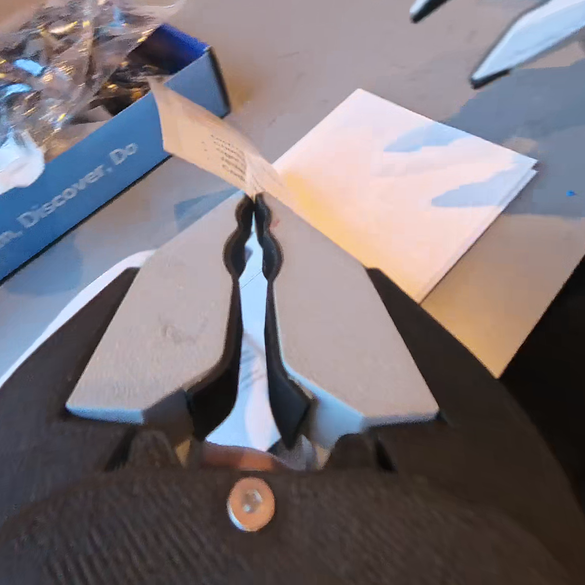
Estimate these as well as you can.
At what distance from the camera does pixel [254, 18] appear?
14.1 in

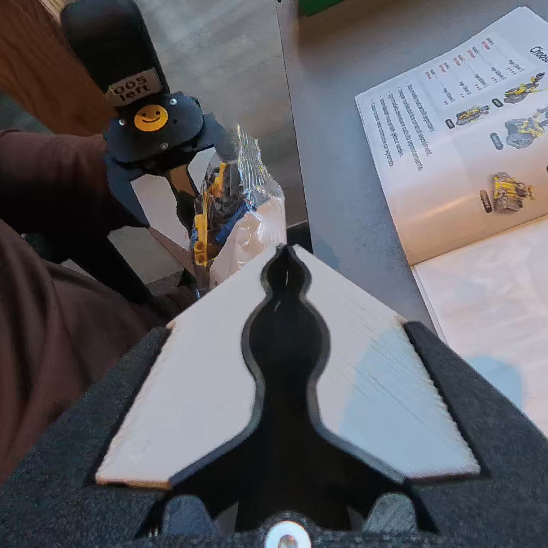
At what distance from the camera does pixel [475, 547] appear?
2.1 in

